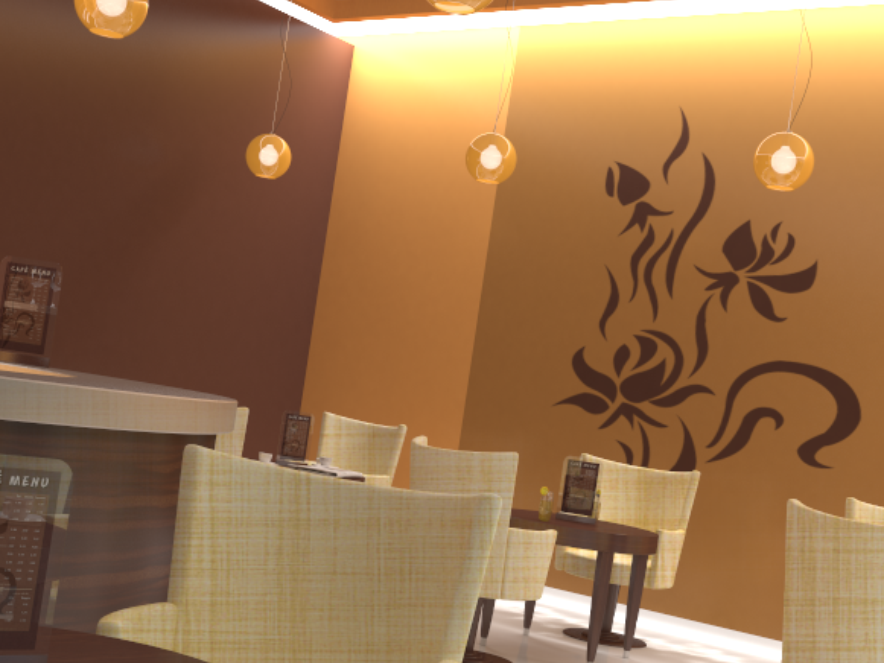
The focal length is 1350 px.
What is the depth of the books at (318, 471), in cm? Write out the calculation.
Opposite edges: (283, 465), (364, 480)
Real span ≈ 48.4 cm
Apparent span = sqrt((364 - 283)^2 + (480 - 465)^2) = 82 px
Depth = focal length * real span / apparent span = 1350 * 48.4 / 82 = 796.8 cm
